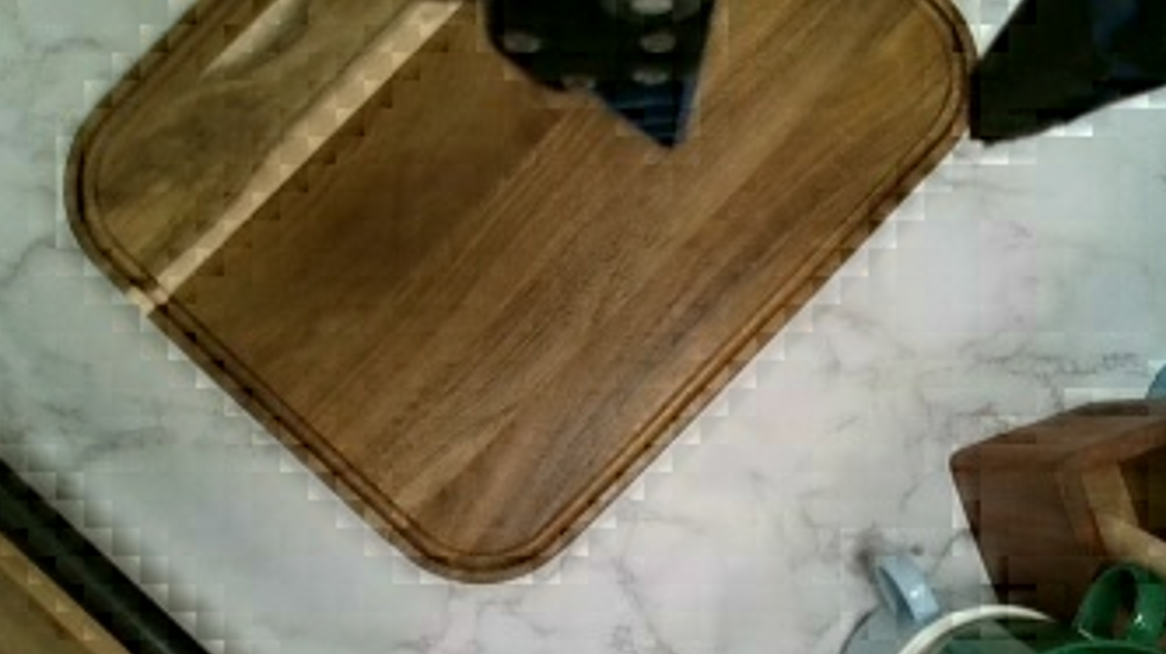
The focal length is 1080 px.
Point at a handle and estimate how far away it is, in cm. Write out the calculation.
Position in the image: (1101, 610)
Edge pixels: (1082, 598), (1162, 609)
Span in pixels = sqrt((1162 - 1082)^2 + (609 - 598)^2) = 81 px
True span ≈ 3.3 cm
Distance = focal length * true span / span in pixels = 1080 * 3.3 / 81 = 44.0 cm
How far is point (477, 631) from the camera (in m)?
0.55
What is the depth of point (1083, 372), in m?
0.57
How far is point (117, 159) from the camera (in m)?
0.52
